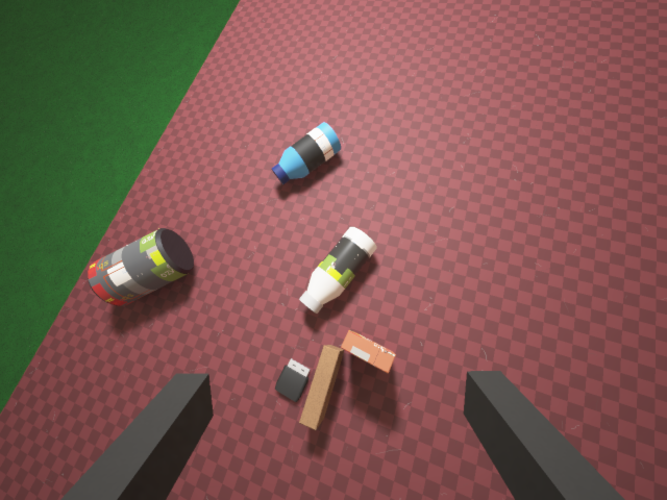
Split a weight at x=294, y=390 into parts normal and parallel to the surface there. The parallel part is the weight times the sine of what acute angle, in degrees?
2 deg
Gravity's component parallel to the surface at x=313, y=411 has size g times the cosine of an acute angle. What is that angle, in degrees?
90 deg
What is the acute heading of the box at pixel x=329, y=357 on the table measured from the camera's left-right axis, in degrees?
72 deg
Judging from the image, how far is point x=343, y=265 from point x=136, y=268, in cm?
27 cm
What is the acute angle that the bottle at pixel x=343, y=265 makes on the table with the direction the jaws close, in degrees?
50 deg
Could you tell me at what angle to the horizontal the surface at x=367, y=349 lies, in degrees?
0 deg
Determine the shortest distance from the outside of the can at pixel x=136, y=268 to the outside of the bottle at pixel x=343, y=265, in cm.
17 cm
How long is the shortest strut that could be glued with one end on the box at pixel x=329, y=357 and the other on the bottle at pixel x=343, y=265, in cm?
4 cm
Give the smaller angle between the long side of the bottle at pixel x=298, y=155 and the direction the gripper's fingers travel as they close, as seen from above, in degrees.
36 deg
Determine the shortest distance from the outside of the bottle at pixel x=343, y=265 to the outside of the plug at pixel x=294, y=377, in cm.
7 cm
